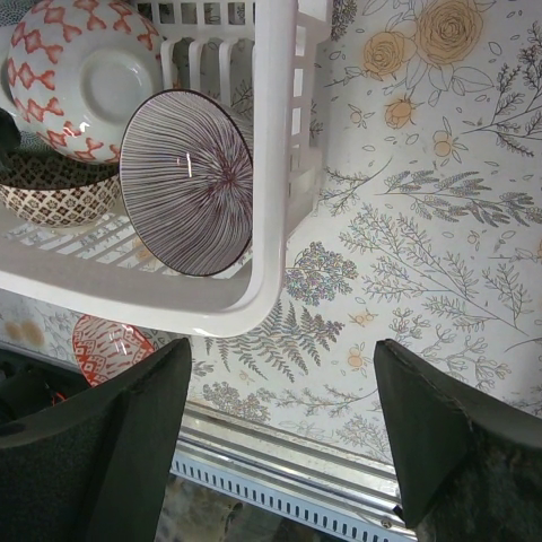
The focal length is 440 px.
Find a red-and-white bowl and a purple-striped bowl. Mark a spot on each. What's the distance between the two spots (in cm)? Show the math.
Red-and-white bowl: pixel (88, 68), depth ≈ 26.7 cm
Purple-striped bowl: pixel (190, 181), depth ≈ 32.1 cm
Difference across the image ≈ 7.7 cm
Depth difference = 32.1 - 26.7 = 5.4 cm
Straight-line distance = sqrt(difference across the image^2 + depth difference^2) = sqrt(7.7^2 + 5.4^2) = 9.4 cm
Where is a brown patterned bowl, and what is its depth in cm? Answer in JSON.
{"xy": [44, 186], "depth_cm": 31.2}
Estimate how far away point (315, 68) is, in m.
0.314
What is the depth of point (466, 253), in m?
0.323
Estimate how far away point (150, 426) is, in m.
0.102
